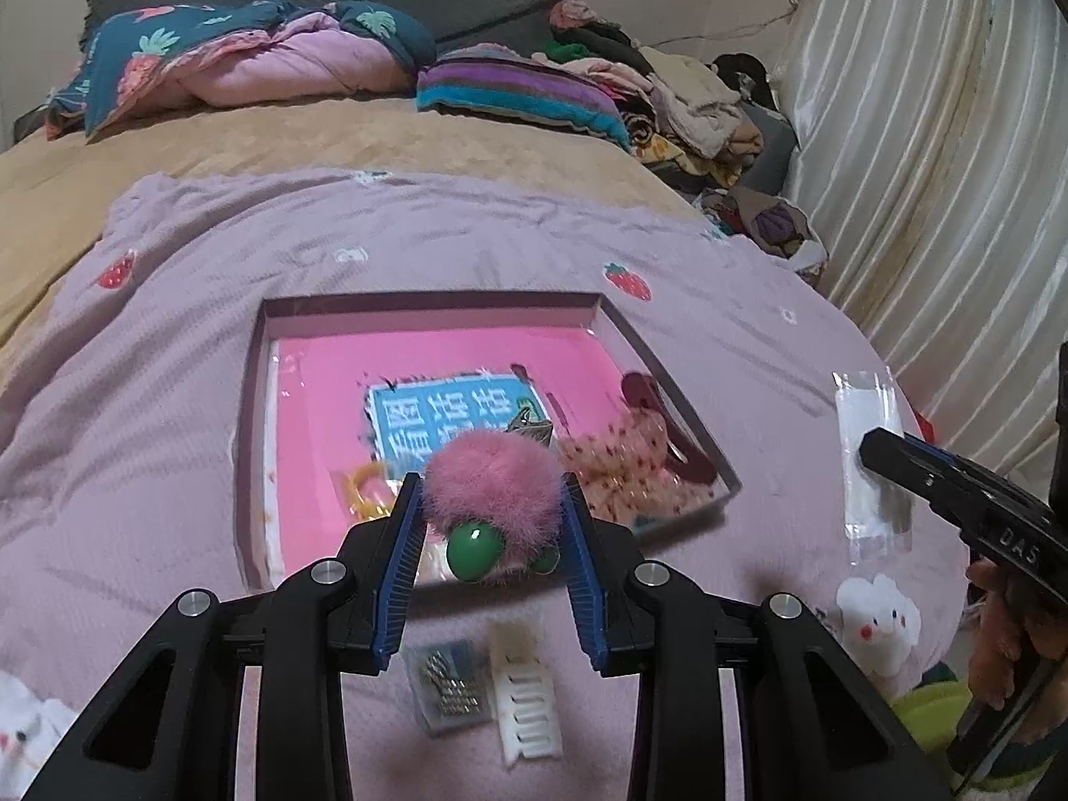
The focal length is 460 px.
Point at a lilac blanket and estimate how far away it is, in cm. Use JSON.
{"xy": [120, 440], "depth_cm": 22.8}
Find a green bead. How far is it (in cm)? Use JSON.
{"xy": [476, 552], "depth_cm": 9.7}
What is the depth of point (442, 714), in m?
0.164
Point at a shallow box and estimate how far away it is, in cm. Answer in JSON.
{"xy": [666, 381], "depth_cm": 34.5}
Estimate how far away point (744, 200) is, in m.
1.469
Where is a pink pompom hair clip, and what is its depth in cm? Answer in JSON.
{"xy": [493, 488], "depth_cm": 9.9}
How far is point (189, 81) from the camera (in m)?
0.749
